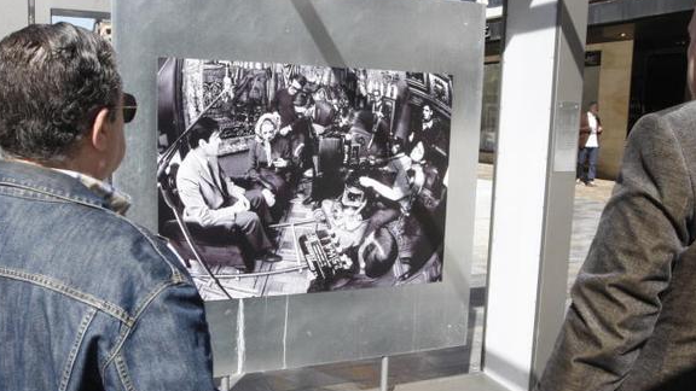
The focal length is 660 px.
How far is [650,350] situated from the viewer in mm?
1486

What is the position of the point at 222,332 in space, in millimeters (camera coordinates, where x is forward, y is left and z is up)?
(3163, 603, -661)

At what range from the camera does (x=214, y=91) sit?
9.82 ft

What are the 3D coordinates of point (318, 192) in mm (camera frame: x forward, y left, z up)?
(3296, 149, 15)

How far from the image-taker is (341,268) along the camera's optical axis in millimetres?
3406

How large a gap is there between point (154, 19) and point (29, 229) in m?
1.83

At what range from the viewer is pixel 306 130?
10.6ft

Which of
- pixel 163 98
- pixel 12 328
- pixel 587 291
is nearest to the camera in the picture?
pixel 12 328

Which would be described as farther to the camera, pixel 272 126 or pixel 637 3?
pixel 637 3

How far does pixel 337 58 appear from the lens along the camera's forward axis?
10.6ft

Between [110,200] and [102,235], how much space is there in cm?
15

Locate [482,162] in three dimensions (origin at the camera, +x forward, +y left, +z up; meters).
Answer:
(21.55, -4.39, 1.08)

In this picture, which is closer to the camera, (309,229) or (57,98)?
(57,98)

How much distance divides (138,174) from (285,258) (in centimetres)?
82

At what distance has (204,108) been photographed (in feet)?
9.80

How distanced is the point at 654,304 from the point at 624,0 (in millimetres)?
13150

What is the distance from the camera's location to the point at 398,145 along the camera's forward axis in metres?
3.45

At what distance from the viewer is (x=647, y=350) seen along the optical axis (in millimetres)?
1495

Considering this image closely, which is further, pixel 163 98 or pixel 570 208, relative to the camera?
pixel 570 208

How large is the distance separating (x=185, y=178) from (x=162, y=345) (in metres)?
1.95

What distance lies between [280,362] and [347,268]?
583mm

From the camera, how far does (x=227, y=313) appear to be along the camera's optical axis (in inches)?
125

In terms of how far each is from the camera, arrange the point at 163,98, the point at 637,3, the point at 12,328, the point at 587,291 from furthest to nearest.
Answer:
1. the point at 637,3
2. the point at 163,98
3. the point at 587,291
4. the point at 12,328
